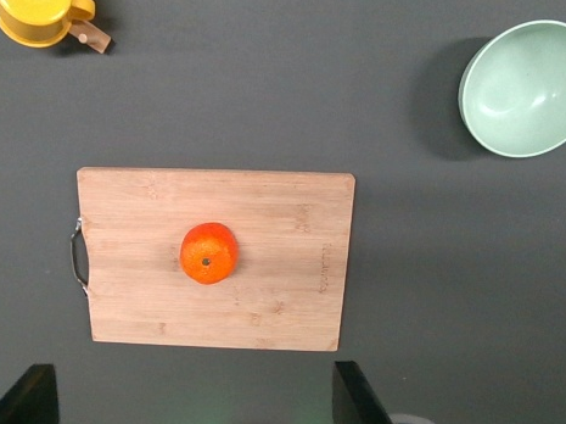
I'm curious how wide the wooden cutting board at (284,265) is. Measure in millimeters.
approximately 327 millimeters
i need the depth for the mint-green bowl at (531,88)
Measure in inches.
approximately 20.2 inches
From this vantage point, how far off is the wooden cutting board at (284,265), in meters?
approximately 0.590 meters
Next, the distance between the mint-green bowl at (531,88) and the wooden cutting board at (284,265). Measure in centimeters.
approximately 34.0 centimeters
